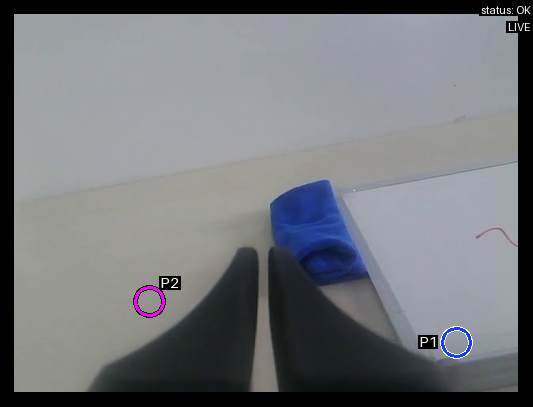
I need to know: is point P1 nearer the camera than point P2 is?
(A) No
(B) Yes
B
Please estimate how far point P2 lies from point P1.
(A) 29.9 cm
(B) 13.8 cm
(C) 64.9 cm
A
